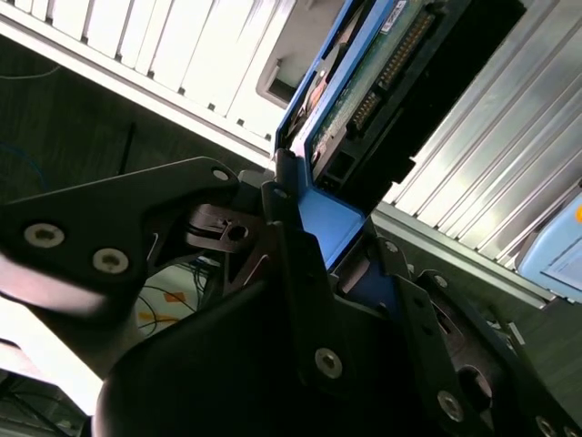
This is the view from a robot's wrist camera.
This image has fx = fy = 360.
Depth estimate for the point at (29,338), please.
roughly 6.9 cm
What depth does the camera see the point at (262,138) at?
roughly 46.6 cm
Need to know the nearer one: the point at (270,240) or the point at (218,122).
the point at (270,240)
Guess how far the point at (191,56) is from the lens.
roughly 41.7 cm
